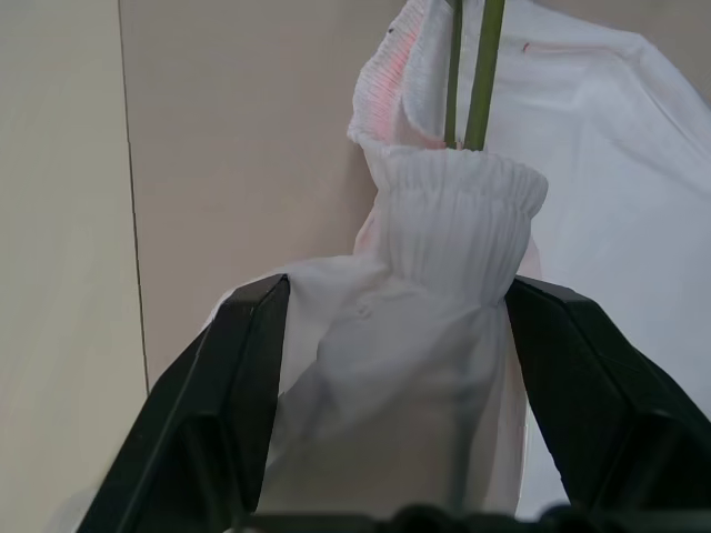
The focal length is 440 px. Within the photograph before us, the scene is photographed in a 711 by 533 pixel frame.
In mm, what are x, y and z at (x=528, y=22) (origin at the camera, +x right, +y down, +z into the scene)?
(95, -135, 237)

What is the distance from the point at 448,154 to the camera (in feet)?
0.275

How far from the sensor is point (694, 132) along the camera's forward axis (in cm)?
21.3

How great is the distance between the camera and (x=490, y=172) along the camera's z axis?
0.274 feet

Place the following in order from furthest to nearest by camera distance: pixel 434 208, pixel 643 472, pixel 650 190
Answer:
pixel 650 190 → pixel 434 208 → pixel 643 472

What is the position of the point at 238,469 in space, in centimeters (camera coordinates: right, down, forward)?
(-1.7, 3.0, 6.5)

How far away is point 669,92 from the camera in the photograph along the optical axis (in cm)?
22.0

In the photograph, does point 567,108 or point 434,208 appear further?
point 567,108

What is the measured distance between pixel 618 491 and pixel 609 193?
189mm

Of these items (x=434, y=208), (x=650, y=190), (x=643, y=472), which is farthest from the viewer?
(x=650, y=190)

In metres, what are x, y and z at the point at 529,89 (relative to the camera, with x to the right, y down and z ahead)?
(0.095, -0.098, 0.236)

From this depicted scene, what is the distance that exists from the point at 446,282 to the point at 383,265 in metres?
0.014

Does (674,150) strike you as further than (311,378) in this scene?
Yes

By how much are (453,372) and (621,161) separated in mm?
190

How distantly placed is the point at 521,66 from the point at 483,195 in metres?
0.192

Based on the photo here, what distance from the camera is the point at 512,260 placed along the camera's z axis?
0.086m

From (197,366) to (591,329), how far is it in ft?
0.205

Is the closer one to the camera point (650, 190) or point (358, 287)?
point (358, 287)

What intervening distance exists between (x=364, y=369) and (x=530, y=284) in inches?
1.43

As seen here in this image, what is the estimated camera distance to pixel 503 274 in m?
0.087

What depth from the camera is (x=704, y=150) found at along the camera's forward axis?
21.1 cm

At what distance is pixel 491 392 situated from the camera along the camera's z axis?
89mm

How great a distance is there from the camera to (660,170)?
21.4 cm
